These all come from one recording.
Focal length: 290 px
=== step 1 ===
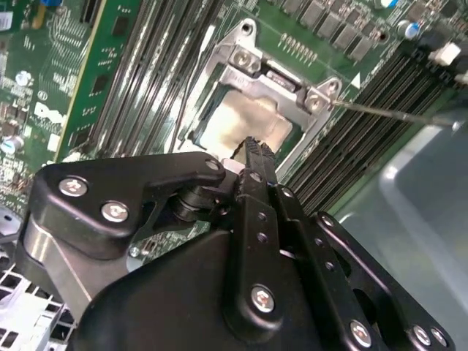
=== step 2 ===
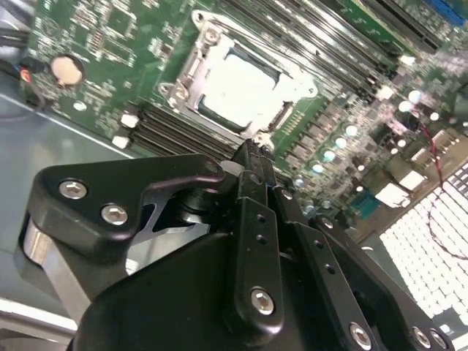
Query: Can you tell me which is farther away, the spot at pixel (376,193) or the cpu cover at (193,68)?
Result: the spot at pixel (376,193)
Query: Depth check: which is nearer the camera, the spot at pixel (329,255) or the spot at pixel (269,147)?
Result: the spot at pixel (329,255)
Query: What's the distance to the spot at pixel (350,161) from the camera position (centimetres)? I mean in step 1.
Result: 18.1cm
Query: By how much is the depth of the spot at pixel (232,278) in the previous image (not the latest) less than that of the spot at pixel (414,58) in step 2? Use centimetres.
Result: 13.1cm
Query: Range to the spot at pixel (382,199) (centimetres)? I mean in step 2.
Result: 23.5cm
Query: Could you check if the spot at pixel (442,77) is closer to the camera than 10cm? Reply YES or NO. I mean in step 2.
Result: NO
